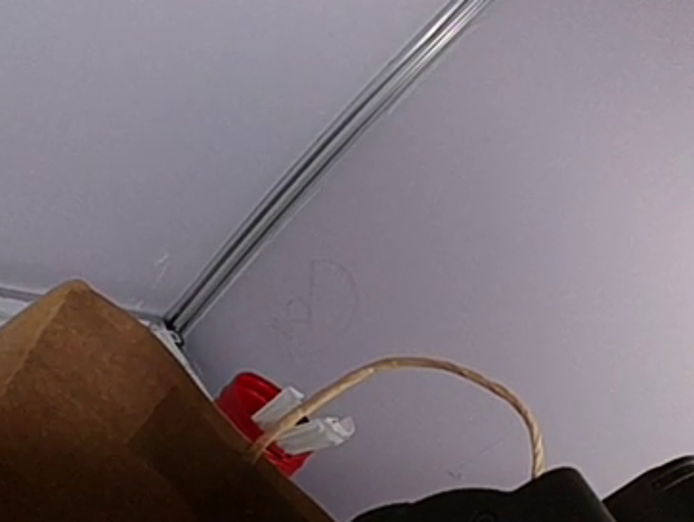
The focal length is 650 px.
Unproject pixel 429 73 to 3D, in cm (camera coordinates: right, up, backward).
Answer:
(11.5, 26.9, -89.5)

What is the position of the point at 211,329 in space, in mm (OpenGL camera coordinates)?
(-210, -105, -982)

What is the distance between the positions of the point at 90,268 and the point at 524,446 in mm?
593

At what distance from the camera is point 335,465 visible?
846mm

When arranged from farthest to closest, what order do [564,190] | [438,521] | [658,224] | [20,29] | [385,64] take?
1. [385,64]
2. [564,190]
3. [658,224]
4. [20,29]
5. [438,521]

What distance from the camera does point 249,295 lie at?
3.150 feet

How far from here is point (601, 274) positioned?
2.419ft

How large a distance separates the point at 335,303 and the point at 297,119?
0.843 feet

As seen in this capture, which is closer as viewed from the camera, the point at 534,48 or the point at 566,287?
the point at 566,287

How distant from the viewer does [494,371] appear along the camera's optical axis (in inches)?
30.50

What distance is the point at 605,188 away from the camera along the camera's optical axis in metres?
0.754

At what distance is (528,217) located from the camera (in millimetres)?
792

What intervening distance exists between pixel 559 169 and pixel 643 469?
15.20 inches

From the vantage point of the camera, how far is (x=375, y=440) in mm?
827

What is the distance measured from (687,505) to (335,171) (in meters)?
0.787

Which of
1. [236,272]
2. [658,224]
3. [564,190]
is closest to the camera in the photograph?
[658,224]

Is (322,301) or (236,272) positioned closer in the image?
(322,301)

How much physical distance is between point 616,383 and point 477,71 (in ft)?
1.506

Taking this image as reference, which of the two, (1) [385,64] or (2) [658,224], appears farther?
(1) [385,64]

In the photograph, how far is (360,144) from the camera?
923 millimetres

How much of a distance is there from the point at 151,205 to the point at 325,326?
288 millimetres

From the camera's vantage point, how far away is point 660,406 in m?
0.675

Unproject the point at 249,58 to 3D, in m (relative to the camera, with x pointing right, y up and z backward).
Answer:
(-0.116, 0.238, -0.731)
